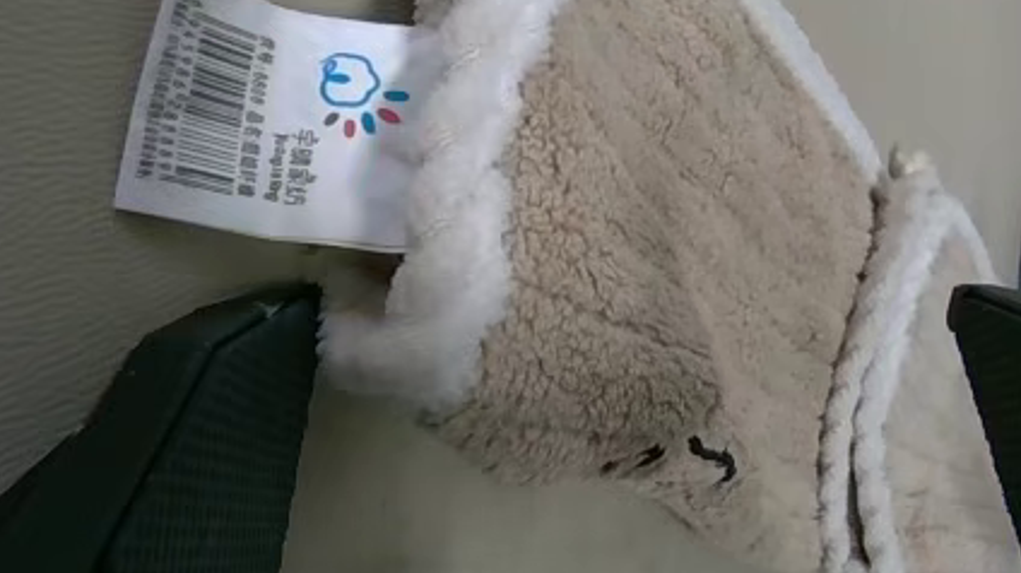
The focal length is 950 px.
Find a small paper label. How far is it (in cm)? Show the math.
Pixel: (275, 114)
Edges: (256, 234), (302, 12)
Apparent span = √((302 - 256)² + (234 - 12)²) = 227 px
True span ≈ 2.5 cm
Depth = focal length × true span / apparent span = 950 × 2.5 / 227 = 10.5 cm
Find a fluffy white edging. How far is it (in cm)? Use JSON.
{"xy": [412, 350], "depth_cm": 8.7}
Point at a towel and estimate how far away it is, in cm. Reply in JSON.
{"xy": [701, 217], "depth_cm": 15.6}
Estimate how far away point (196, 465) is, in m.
0.070
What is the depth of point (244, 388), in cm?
8.0
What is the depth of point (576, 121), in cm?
11.9
